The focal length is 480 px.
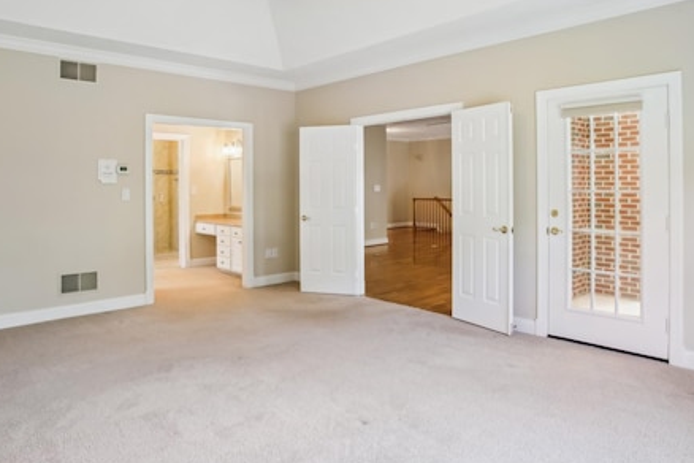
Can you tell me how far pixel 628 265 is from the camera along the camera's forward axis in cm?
377

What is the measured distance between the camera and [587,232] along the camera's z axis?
157 inches

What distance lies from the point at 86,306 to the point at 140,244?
2.69 ft

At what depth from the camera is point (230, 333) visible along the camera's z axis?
4.43 metres

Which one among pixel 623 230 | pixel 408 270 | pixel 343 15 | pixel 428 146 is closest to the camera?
pixel 623 230

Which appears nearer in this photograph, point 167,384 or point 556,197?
point 167,384

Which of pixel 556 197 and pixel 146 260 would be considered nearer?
pixel 556 197

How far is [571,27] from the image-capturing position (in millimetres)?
3838

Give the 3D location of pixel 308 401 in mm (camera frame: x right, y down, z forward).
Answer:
(-237, 1048, 3031)

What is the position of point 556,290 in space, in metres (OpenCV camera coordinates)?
(1.84, 0.51, 4.15)

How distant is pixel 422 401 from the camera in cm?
301

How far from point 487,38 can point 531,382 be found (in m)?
3.06

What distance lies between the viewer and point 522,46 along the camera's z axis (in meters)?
4.18

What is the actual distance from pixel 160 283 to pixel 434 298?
12.4ft

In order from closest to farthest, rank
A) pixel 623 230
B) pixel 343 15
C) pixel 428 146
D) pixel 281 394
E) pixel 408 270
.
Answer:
1. pixel 281 394
2. pixel 623 230
3. pixel 343 15
4. pixel 408 270
5. pixel 428 146

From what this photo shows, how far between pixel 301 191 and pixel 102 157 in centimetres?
231

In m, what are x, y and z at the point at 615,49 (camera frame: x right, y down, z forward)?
(2.12, -1.44, 3.62)

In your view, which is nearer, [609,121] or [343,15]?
[609,121]

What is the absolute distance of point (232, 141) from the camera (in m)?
8.45

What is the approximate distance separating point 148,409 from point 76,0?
11.8ft

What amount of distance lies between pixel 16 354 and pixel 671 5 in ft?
18.7

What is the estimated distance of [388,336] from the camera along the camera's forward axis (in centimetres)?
429

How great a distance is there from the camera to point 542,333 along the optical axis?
13.9ft
